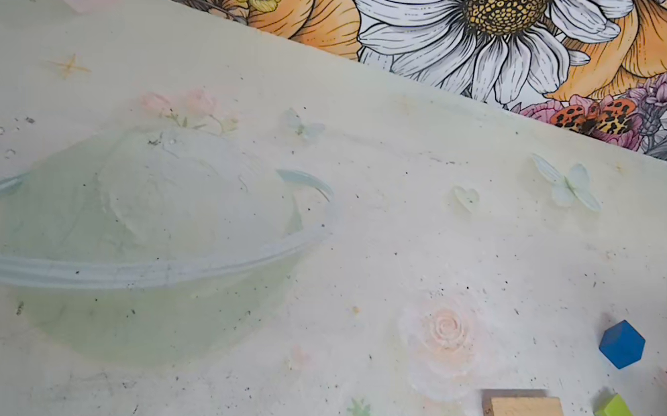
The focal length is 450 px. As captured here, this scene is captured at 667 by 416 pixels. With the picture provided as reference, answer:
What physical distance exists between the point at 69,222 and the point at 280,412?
193 mm

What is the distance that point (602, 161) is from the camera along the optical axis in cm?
62.6

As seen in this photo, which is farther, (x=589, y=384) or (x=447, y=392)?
(x=589, y=384)

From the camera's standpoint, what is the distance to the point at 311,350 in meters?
0.358

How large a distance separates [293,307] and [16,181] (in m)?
0.206

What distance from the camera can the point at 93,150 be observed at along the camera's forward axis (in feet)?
1.312

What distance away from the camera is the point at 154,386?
0.322m

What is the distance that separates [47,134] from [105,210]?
0.075m

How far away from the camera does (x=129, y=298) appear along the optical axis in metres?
0.347

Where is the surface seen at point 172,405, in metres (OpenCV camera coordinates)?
(-0.096, 0.116, 0.318)

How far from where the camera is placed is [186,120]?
44.1cm

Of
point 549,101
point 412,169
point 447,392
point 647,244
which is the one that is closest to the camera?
point 447,392

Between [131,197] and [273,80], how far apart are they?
0.620ft

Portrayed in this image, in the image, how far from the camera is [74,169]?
1.267 feet

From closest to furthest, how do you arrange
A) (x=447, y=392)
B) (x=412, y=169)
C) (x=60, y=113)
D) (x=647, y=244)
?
1. (x=447, y=392)
2. (x=60, y=113)
3. (x=412, y=169)
4. (x=647, y=244)

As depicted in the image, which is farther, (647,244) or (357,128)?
(647,244)

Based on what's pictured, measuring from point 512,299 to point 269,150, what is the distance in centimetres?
27.8

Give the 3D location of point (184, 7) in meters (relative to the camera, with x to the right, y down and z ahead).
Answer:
(-0.150, -0.200, 0.518)

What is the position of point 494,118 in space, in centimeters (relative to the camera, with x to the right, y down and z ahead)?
(22.5, -11.7, 59.6)

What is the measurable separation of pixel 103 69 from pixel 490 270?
1.307 ft

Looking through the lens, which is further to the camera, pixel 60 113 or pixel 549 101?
pixel 549 101

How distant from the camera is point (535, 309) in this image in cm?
44.0

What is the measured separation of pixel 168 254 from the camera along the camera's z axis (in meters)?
0.370
